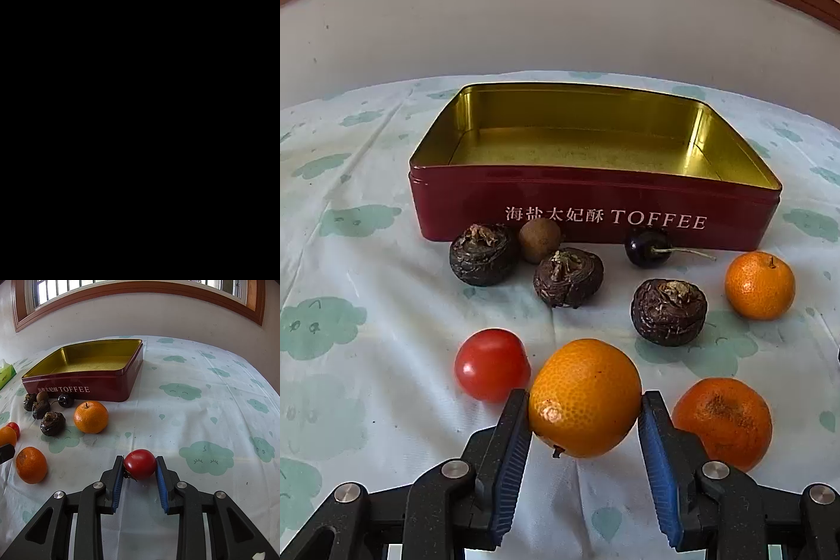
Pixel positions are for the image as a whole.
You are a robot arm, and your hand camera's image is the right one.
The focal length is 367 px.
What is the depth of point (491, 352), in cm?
13.9
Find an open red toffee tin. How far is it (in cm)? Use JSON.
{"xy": [592, 210], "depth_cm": 20.2}
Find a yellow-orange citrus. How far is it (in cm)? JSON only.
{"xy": [585, 396], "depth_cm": 10.6}
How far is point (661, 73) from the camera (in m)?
0.599
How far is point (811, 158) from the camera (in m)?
0.399
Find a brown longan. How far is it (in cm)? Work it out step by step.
Position in the image: (541, 240)
Edge pixels: (521, 251), (558, 224)
Apparent span = sqrt((558 - 521)^2 + (251 - 224)^2) = 46 px
Physical span: about 2.5 cm
Depth = focal length * physical span / apparent span = 367 * 2.5 / 46 = 19.9 cm
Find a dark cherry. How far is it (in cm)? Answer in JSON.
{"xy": [644, 247], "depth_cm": 20.1}
